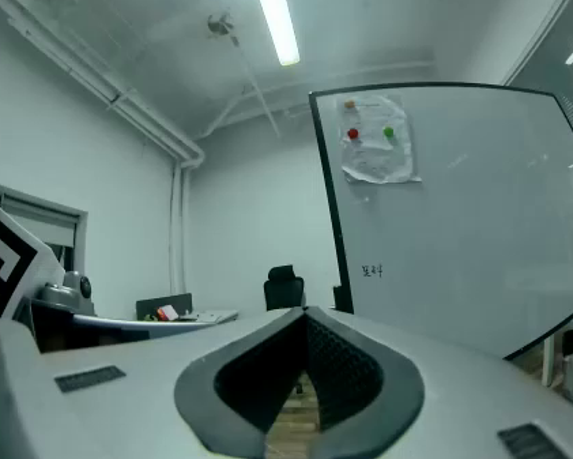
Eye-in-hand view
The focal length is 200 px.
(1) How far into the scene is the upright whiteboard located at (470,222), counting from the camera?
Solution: 41.9 cm
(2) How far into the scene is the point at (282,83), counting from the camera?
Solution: 237.0 cm
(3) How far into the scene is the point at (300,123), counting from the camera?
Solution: 266.5 cm
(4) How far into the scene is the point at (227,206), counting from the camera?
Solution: 270.4 cm
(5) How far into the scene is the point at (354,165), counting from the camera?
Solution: 50.0 cm
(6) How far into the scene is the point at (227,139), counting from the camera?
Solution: 288.8 cm
